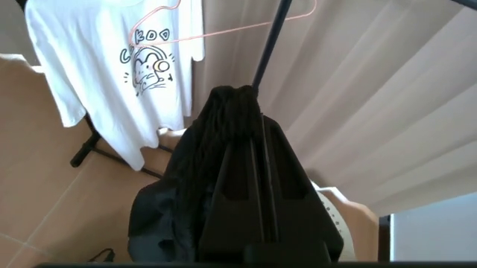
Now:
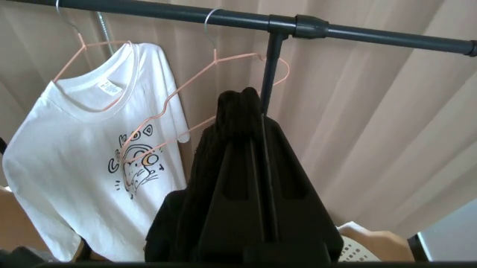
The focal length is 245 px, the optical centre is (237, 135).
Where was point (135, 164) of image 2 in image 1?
[146, 66]
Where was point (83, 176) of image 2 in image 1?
[96, 54]
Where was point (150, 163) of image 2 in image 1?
[161, 70]
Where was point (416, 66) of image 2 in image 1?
[449, 38]
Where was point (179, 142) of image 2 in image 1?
[193, 59]
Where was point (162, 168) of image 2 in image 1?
[170, 78]
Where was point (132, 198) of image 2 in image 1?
[137, 95]
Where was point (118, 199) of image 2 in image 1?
[124, 91]
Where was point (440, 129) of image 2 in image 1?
[450, 116]
